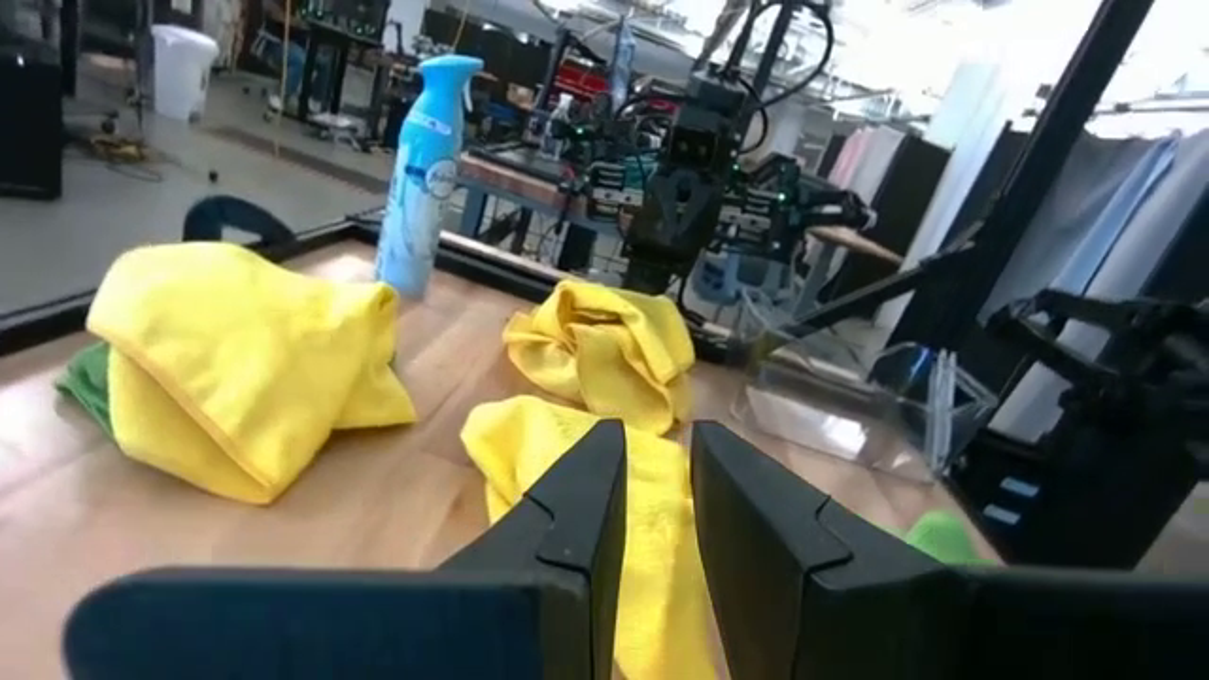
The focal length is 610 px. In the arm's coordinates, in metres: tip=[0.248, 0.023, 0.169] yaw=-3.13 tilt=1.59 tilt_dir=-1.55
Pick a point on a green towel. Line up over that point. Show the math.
Green towel: pixel (82, 384)
Spot straight below the gripper: below the picture
Error right in the picture ≈ -0.264 m
Error up in the picture ≈ 0.210 m
Picture right, in the arm's axes = (cos(yaw), sin(yaw)) = (cos(-3.13), sin(-3.13)) = (-1.000, -0.012)
Picture up, in the arm's axes = (-sin(yaw), cos(yaw)) = (0.012, -1.000)
Move = error right * picture right + error up * picture up = -0.264 * (-1.000, -0.012) + 0.210 * (0.012, -1.000) = (0.267, -0.207) m
New position = tip + move = (0.248, 0.023) + (0.267, -0.207) = (0.515, -0.184) m
Length of the move = sqrt(0.267^2 + (-0.207)^2) = 0.338 m
Lined up before moving (within 0.02 m)? 0.338 >= 0.02, so no
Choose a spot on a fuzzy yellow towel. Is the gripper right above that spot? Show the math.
Fuzzy yellow towel: pixel (597, 346)
Spot straight below the gripper: below the picture
Error right in the picture ≈ 0.018 m
Error up in the picture ≈ 0.424 m
Picture right, in the arm's axes = (cos(yaw), sin(yaw)) = (cos(-3.13), sin(-3.13)) = (-1.000, -0.012)
Picture up, in the arm's axes = (-sin(yaw), cos(yaw)) = (0.012, -1.000)
Move = error right * picture right + error up * picture up = 0.018 * (-1.000, -0.012) + 0.424 * (0.012, -1.000) = (-0.013, -0.424) m
New position = tip + move = (0.248, 0.023) + (-0.013, -0.424) = (0.235, -0.401) m
Length of the move = sqrt((-0.013)^2 + (-0.424)^2) = 0.424 m
Lined up (within 0.02 m)? 0.424 >= 0.02, so no
